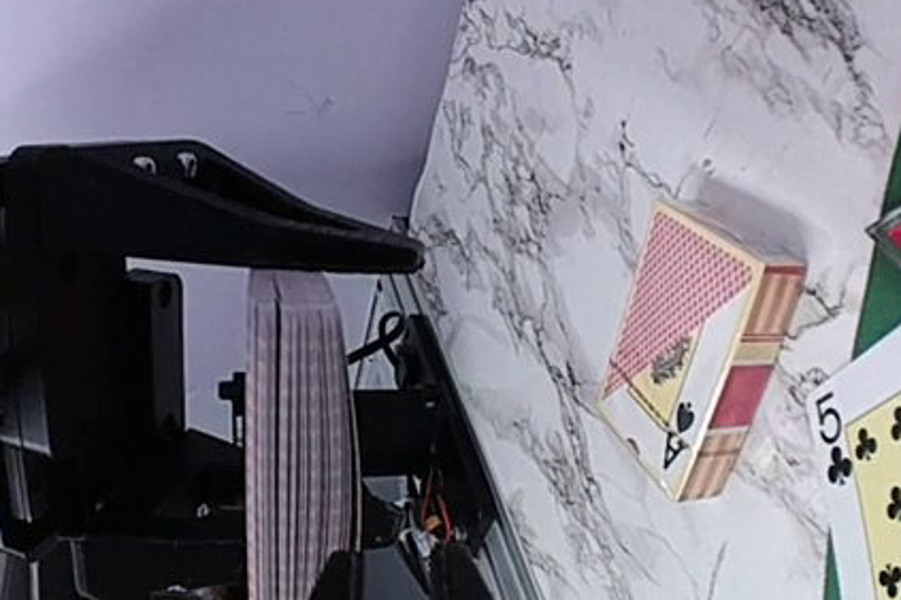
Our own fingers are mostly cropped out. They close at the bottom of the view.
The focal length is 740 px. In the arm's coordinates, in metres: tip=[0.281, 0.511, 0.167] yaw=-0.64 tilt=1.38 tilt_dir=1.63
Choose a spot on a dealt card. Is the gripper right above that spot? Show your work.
Dealt card: pixel (899, 462)
Going straight down, the gripper lands at: (399, 578)
Offset right in the image ≈ -0.020 m (measured in the arm's xy plane; from this camera angle, the point appears right of the landing spot)
Offset up in the image ≈ 0.008 m
Image right, in the arm's axes = (cos(yaw), sin(yaw)) = (cos(-0.64), sin(-0.64)) = (0.802, -0.597)
Image up, in the arm's axes = (-sin(yaw), cos(yaw)) = (0.597, 0.802)
Move = offset right × image right + offset up × image up = -0.020 × (0.802, -0.597) + 0.008 × (0.597, 0.802) = (-0.011, 0.018) m
New position = tip + move = (0.281, 0.511) + (-0.011, 0.018) = (0.270, 0.529) m
Distance to move = √((-0.011)² + 0.018²) = 0.021 m
Lined up (within 0.02 m)? 0.021 ≥ 0.02, so no
